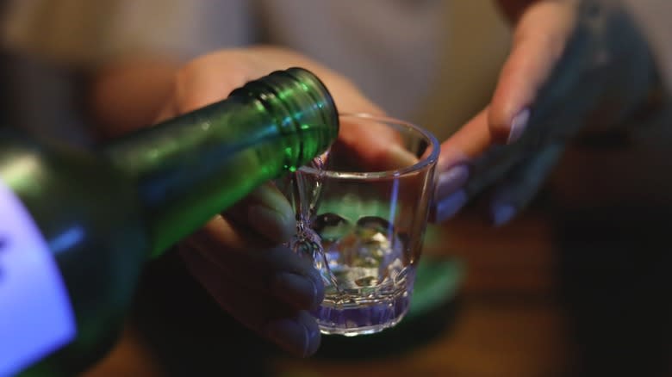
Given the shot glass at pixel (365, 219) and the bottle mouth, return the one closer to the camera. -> the bottle mouth
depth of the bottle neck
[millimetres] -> 298 mm
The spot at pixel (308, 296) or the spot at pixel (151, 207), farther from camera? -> the spot at pixel (308, 296)
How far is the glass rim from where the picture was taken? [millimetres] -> 335 mm
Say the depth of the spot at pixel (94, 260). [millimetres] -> 270 mm
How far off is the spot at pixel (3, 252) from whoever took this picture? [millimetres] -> 255 mm
